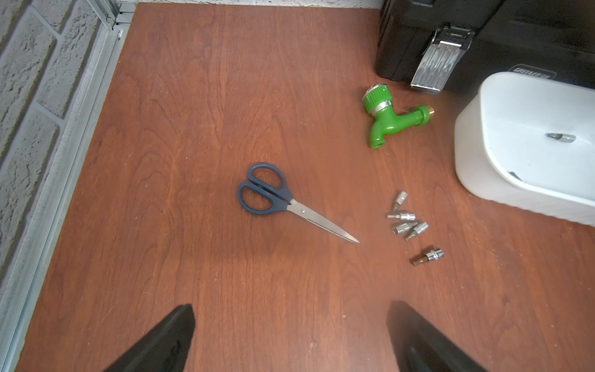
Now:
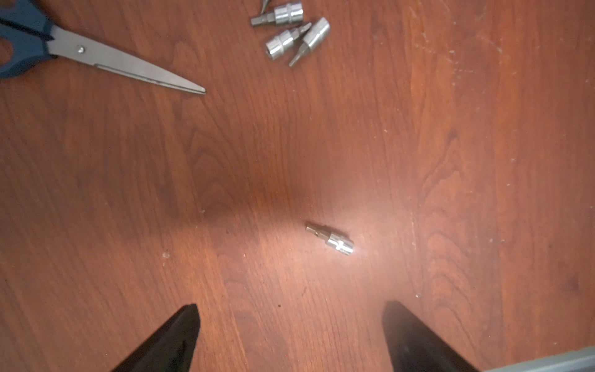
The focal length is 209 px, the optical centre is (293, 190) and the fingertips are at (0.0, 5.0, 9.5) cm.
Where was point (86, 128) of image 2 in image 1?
[288, 247]
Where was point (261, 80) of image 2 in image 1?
[388, 243]
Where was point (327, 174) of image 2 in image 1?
[427, 308]
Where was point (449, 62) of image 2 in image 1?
[493, 255]
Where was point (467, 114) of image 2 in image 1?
[512, 288]
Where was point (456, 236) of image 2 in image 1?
out of view
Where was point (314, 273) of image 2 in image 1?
out of view
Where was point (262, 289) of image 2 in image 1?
out of view
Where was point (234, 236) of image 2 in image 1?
[363, 340]
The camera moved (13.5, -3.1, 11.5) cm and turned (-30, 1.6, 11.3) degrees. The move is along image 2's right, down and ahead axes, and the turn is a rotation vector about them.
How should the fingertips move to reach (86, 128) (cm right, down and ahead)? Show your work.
In image 1: (288, 247)
Lens distortion: small
Without the rotation = (288, 247) rotated by (30, -1.6, -11.3) degrees = (282, 136)
Shift in x = 282 - 86 = 196 px
Pixels from centre = 282 - 293 = -11 px
Depth = (focal length * move right - pixels from centre * move ahead) / shift = (209 * 13.5 - (-11) * 11.5) / 196 = (2821.5 - (-126.5)) / 196 = 2948 / 196 = 15.0 cm
Right of the camera: about -14.9 cm
Down from the camera: about -4.3 cm
Offset = (right, down, depth) - fingertips = (-14.9, -4.3, 15.0) - (0.0, 5.0, 9.5) = (-14.9, -9.3, 5.5) cm
Between the fingers? no
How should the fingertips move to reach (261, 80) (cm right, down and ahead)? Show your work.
In image 1: (388, 243)
Lens distortion: small
Without the rotation = (388, 243) rotated by (30, -1.6, -11.3) degrees = (381, 112)
Shift in x = 381 - 261 = 120 px
Pixels from centre = 381 - 293 = 88 px
Depth = (focal length * move right - pixels from centre * move ahead) / shift = (209 * 13.5 - 88 * 11.5) / 120 = (2821.5 - 1012) / 120 = 1809.5 / 120 = 15.1 cm
Right of the camera: about -2.3 cm
Down from the camera: about -7.5 cm
Offset = (right, down, depth) - fingertips = (-2.3, -7.5, 15.1) - (0.0, 5.0, 9.5) = (-2.3, -12.5, 5.6) cm
Between the fingers? no
